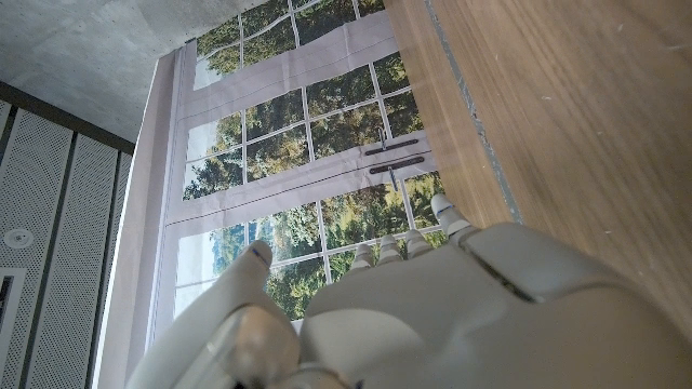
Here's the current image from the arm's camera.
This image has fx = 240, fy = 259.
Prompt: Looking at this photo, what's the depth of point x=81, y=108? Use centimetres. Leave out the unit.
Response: 114.9

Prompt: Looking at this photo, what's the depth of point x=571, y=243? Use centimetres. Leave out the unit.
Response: 16.5

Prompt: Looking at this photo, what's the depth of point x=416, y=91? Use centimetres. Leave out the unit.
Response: 53.6

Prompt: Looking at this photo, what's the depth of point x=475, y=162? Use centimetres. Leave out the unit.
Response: 30.2

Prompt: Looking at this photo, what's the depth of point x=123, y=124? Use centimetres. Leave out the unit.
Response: 127.1

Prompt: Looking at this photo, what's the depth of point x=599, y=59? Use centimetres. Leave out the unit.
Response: 11.5

